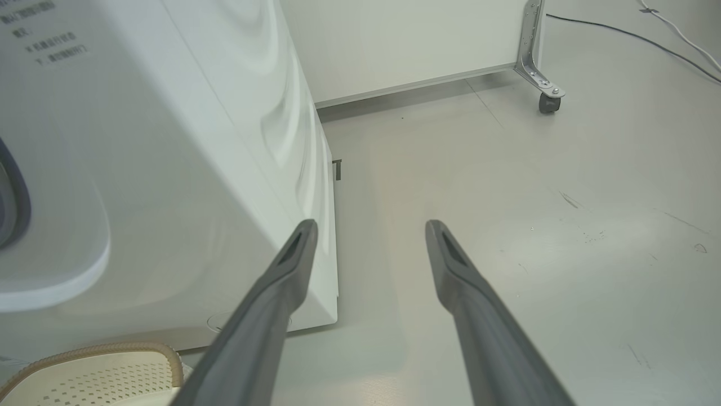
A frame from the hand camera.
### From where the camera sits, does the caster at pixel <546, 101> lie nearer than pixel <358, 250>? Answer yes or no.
No

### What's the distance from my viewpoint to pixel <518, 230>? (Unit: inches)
Its depth is about 20.2 in.

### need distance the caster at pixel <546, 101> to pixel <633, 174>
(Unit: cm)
Roughly 27.3 cm in a straight line.

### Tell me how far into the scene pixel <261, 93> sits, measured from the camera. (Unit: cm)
That's 31.2 cm.

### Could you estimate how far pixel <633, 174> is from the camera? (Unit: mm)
I'd say 542 mm.

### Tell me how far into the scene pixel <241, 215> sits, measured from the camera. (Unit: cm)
Roughly 23.2 cm.

